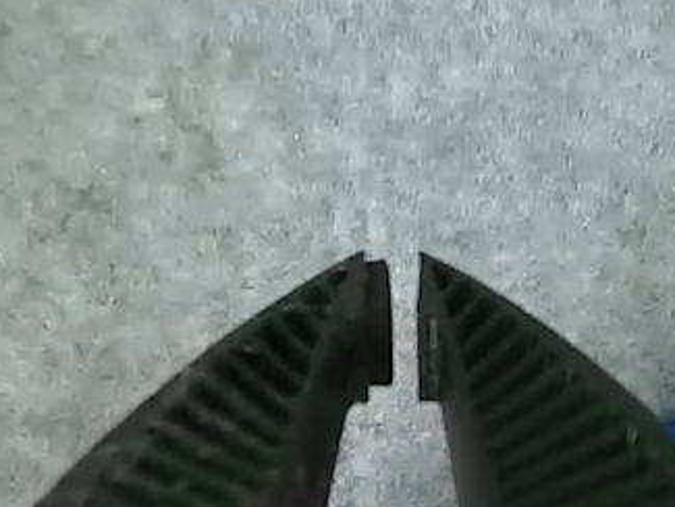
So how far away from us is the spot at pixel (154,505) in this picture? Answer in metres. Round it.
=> 0.09 metres or so.
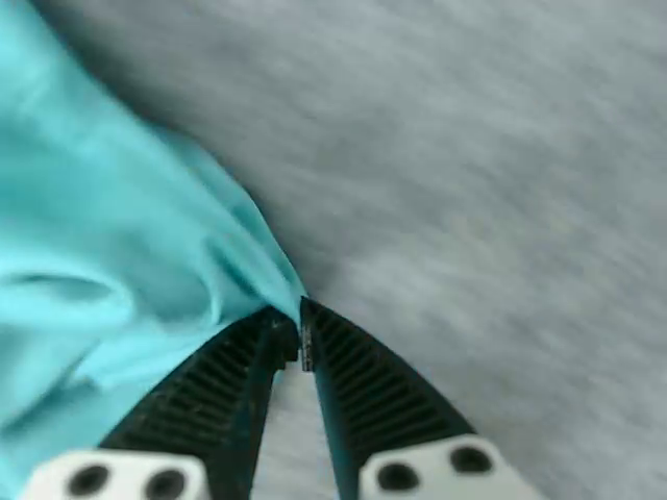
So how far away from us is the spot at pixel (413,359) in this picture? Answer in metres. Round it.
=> 0.19 metres or so.
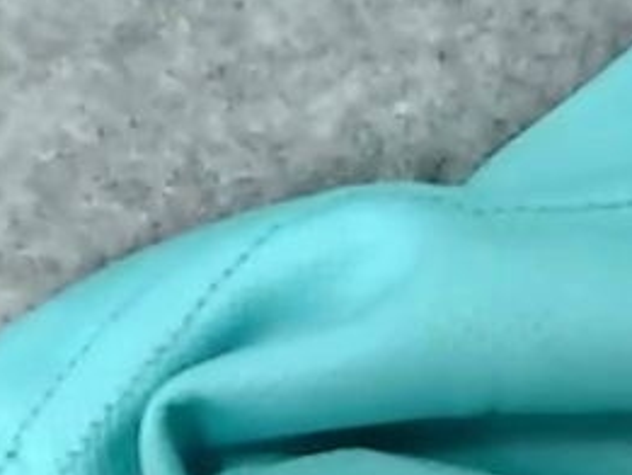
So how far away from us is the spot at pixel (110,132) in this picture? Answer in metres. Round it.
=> 0.13 metres or so.
